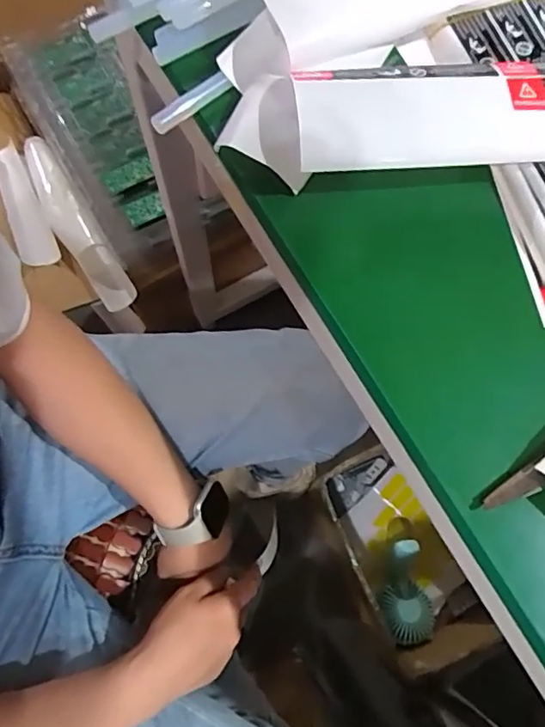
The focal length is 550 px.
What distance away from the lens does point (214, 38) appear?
354 mm

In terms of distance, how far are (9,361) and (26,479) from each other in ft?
0.337

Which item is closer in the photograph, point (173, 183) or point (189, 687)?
point (189, 687)

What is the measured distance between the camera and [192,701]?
453 mm

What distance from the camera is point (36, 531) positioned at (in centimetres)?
45.5

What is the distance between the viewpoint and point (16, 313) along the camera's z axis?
1.169 feet

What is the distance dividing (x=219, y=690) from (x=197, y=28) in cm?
55.6

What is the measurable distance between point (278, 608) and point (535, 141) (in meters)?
0.947

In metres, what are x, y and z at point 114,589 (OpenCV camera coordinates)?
(-0.149, 0.213, 0.515)

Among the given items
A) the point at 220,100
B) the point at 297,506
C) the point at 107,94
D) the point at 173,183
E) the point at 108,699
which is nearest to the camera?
the point at 220,100

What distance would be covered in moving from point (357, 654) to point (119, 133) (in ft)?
3.202

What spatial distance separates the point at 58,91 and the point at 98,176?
0.192m

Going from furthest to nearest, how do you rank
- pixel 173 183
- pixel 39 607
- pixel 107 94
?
pixel 107 94
pixel 173 183
pixel 39 607

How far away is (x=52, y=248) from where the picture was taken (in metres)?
0.860

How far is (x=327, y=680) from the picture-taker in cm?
98.0

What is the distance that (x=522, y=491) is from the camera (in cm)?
27.9

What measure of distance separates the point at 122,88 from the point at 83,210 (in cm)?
23.6

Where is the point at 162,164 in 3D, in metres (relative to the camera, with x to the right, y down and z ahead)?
(-0.122, -0.219, 0.603)

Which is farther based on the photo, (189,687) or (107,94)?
(107,94)

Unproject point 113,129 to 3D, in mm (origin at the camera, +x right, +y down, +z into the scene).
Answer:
(-255, -377, 880)

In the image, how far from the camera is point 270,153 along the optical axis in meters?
0.312

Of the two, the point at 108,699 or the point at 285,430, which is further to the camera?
the point at 285,430

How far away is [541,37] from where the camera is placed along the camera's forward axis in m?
0.346
